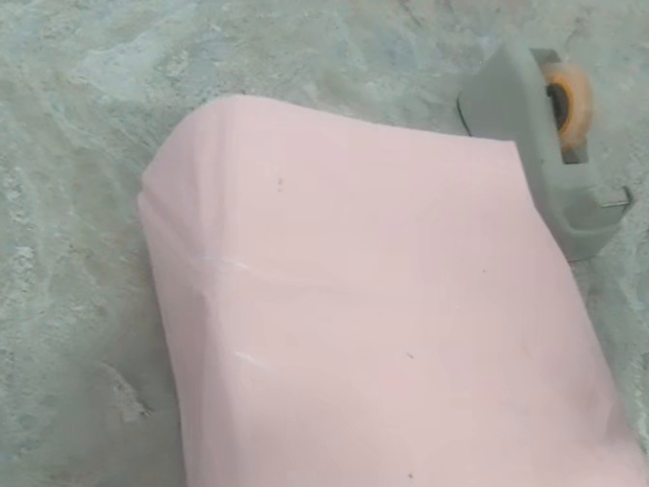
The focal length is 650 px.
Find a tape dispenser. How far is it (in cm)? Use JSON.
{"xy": [550, 140], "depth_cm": 36.0}
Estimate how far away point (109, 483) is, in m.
0.225
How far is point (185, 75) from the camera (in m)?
0.326
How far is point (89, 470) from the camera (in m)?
0.224
